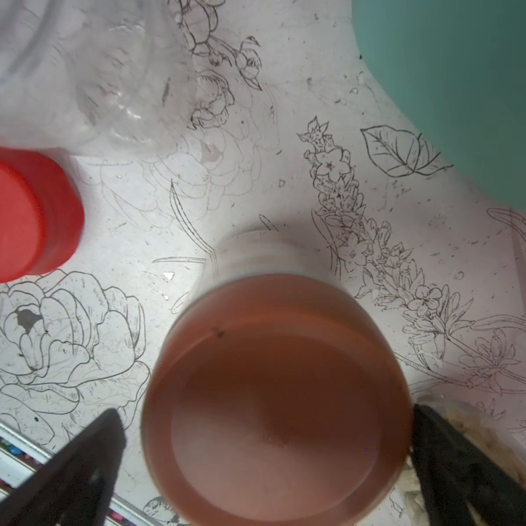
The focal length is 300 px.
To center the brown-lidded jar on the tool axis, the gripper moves 2 millimeters to the right and 16 millimeters up.
